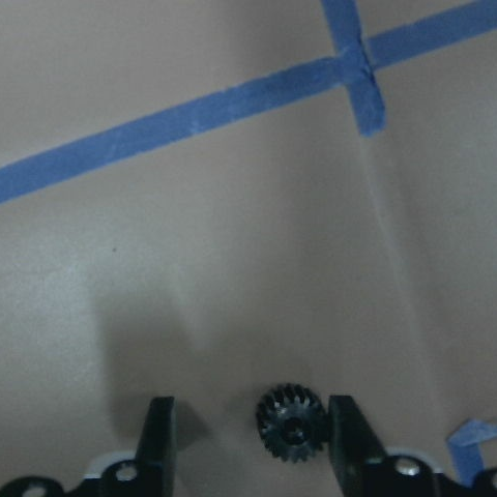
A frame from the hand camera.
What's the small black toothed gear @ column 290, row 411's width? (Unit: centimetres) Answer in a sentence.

The physical width of the small black toothed gear @ column 290, row 411 comes out to 2.1 centimetres.

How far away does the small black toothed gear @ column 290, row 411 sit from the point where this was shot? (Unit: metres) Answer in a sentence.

Measured from the camera, the small black toothed gear @ column 290, row 411 is 0.149 metres away.

